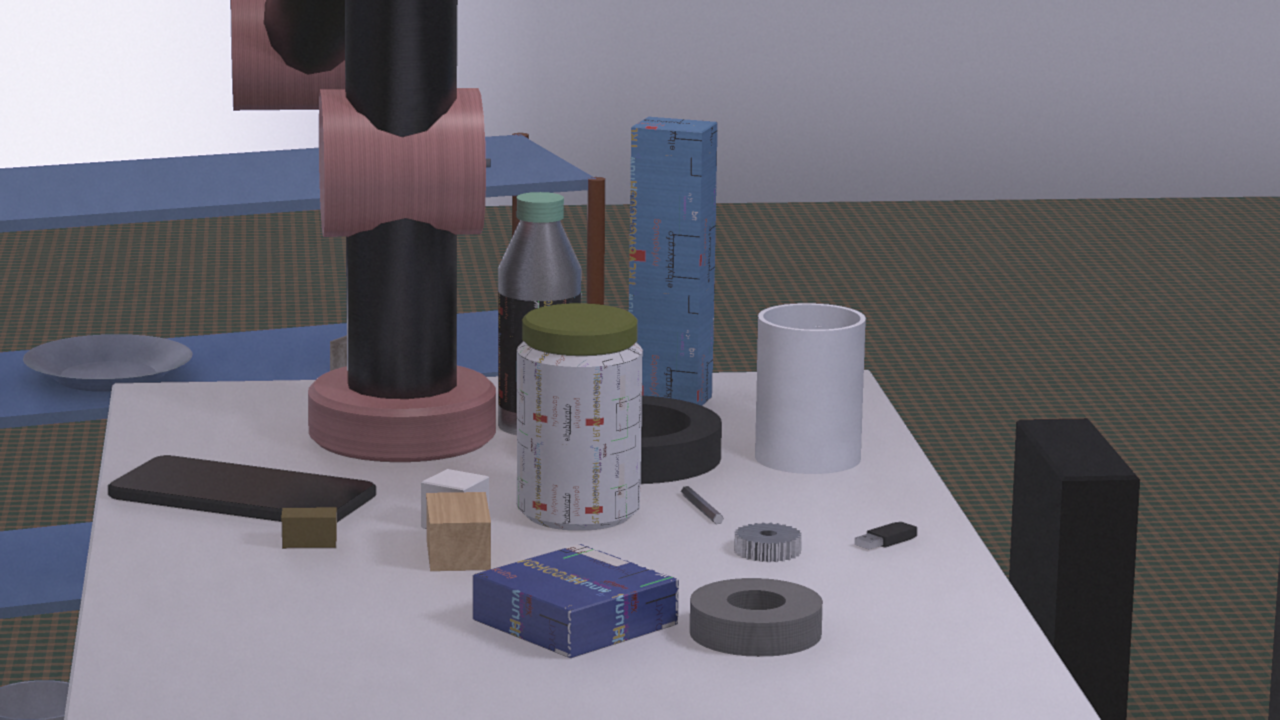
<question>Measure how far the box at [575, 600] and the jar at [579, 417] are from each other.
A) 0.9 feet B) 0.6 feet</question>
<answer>B</answer>
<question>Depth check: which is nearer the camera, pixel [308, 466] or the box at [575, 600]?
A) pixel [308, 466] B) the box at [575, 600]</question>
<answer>B</answer>
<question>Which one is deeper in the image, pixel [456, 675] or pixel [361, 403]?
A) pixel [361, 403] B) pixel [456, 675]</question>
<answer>A</answer>
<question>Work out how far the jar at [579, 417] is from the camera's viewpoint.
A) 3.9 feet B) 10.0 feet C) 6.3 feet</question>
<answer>C</answer>
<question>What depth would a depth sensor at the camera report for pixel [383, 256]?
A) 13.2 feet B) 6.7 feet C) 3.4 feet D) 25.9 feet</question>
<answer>B</answer>
